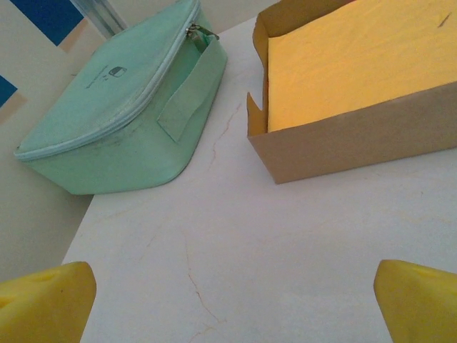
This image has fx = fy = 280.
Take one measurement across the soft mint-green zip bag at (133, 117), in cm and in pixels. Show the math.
Physical size ≈ 29.0 cm
Opposite edges: (72, 193), (209, 25)
Apparent size = √((209 − 72)² + (193 − 25)²) = 217 px
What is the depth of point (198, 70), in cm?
31.2
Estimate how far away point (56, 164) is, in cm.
32.0
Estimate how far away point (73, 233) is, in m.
0.391
